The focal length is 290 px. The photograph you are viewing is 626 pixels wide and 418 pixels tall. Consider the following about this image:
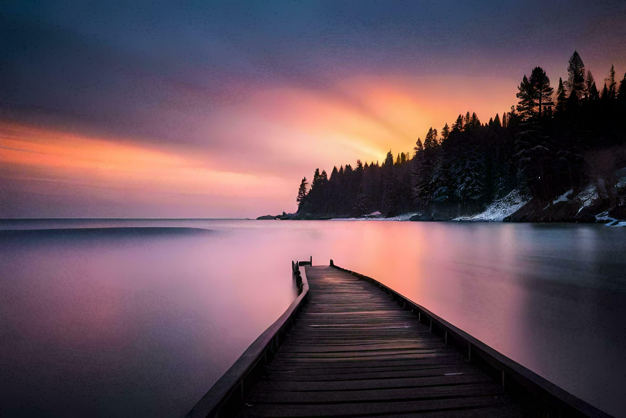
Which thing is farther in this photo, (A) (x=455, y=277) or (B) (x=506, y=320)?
(A) (x=455, y=277)

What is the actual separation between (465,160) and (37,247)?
7797 centimetres

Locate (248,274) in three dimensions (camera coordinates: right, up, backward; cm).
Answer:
(-430, -437, -1909)

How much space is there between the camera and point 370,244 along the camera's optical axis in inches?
1372

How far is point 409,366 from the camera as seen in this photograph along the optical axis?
13.6 feet

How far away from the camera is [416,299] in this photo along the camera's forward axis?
12.6m

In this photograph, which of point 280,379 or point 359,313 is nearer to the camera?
point 280,379

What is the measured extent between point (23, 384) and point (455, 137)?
77.8m

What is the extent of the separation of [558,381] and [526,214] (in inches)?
2324

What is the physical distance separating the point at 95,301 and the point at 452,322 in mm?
14965

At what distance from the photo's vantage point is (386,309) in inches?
305

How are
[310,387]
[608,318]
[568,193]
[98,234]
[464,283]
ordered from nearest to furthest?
1. [310,387]
2. [608,318]
3. [464,283]
4. [568,193]
5. [98,234]

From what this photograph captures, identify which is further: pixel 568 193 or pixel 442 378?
pixel 568 193

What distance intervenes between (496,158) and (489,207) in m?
11.5

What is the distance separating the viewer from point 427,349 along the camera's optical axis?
4.83m

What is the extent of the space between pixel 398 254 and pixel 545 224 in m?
39.6

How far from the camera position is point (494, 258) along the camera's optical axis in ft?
70.9

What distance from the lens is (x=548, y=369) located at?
20.4 ft

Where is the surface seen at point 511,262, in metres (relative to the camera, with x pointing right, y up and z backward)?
(13.73, -3.70, -19.83)

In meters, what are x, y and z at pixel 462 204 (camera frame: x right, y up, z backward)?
(36.75, 1.08, -70.50)

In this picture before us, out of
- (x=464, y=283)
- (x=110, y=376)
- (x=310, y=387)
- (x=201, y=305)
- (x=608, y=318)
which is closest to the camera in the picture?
(x=310, y=387)

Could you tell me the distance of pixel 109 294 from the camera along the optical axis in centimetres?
1426

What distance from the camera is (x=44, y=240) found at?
1826 inches
